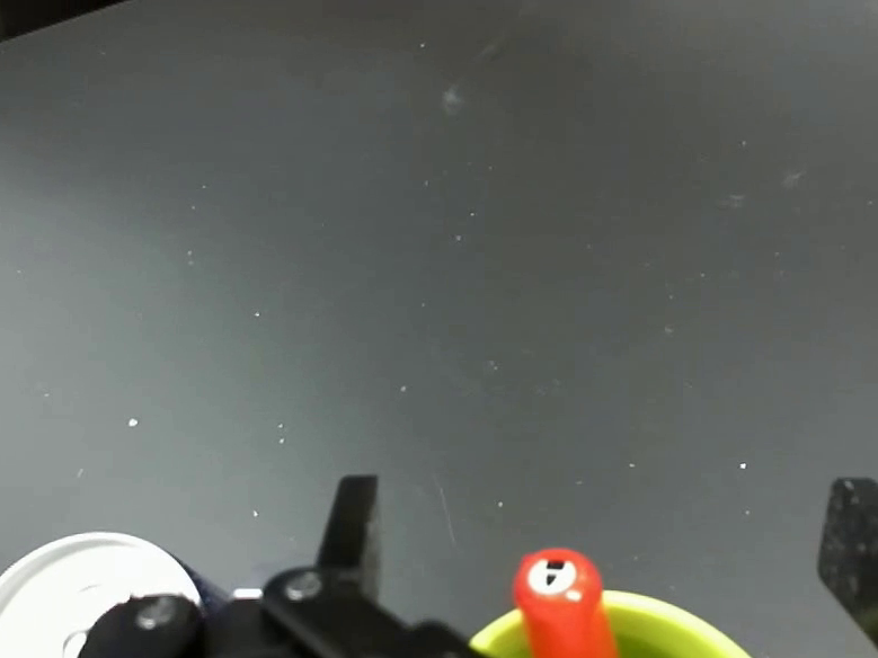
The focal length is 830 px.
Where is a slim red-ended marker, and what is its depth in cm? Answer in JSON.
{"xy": [556, 584], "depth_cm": 15.8}
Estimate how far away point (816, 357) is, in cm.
31.2
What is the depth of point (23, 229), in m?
0.339
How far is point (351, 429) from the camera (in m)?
0.303
